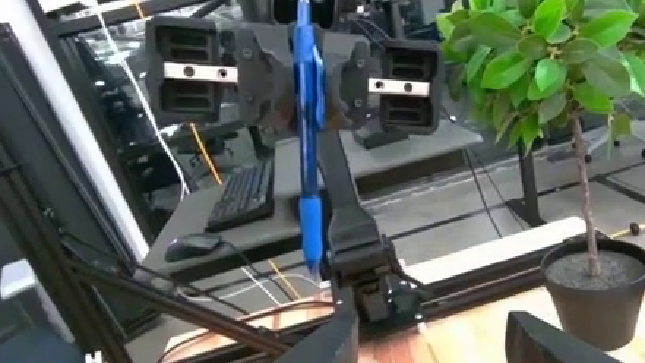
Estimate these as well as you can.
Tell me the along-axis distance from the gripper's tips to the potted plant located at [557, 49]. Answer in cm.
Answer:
Looks like 31 cm.
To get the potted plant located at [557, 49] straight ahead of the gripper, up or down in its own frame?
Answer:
Move the gripper up.
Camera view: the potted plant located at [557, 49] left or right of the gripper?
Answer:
Easy: right.
